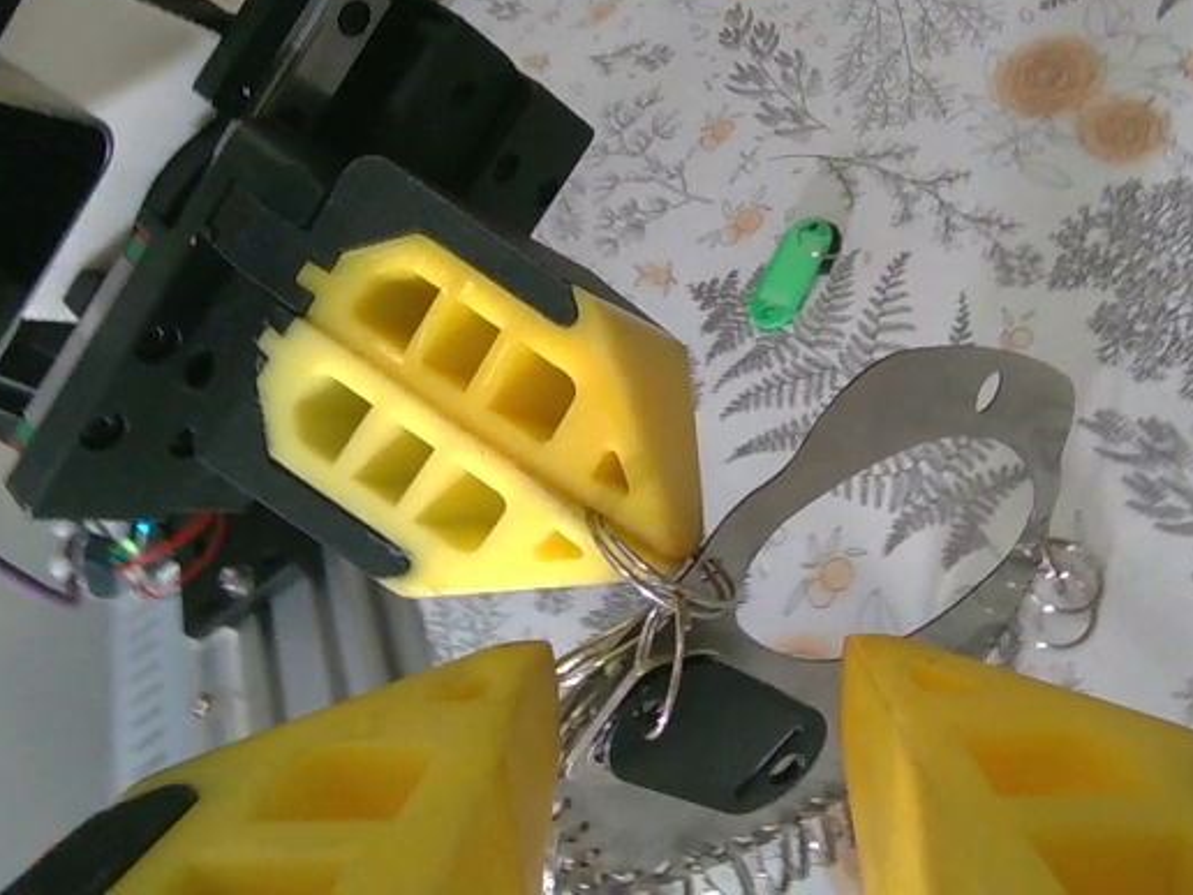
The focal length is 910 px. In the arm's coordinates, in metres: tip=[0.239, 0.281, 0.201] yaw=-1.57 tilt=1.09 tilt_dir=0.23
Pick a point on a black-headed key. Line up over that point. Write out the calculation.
Black-headed key: pixel (731, 738)
Going straight down, the gripper lands at: (981, 843)
Gap right in the picture ~ -0.019 m
Gap up in the picture ~ 0.007 m
Picture right, in the arm's axes = (cos(yaw), sin(yaw)) = (cos(-1.57), sin(-1.57)) = (0.001, -1.000)
Picture up, in the arm's axes = (-sin(yaw), cos(yaw)) = (1.000, 0.001)
Move = gap right * picture right + gap up * picture up = -0.019 * (0.001, -1.000) + 0.007 * (1.000, 0.001) = (0.007, 0.019) m
Target = tip + move = (0.239, 0.281) + (0.007, 0.019) = (0.246, 0.300) m
Distance to move = sqrt(0.007**2 + 0.019**2) = 0.02025 m
Lined up already (within 0.02 m)? 0.02025 >= 0.02, so no
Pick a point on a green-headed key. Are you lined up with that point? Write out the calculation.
Green-headed key: pixel (794, 274)
Going straight down, the gripper lands at: (981, 843)
Gap right in the picture ~ -0.031 m
Gap up in the picture ~ 0.194 m
Picture right, in the arm's axes = (cos(yaw), sin(yaw)) = (cos(-1.57), sin(-1.57)) = (0.001, -1.000)
Picture up, in the arm's axes = (-sin(yaw), cos(yaw)) = (1.000, 0.001)
Move = gap right * picture right + gap up * picture up = -0.031 * (0.001, -1.000) + 0.194 * (1.000, 0.001) = (0.194, 0.031) m
Target = tip + move = (0.239, 0.281) + (0.194, 0.031) = (0.433, 0.312) m
Distance to move = sqrt(0.194**2 + 0.031**2) = 0.196 m
Lined up (within 0.02 m)? 0.196 >= 0.02, so no
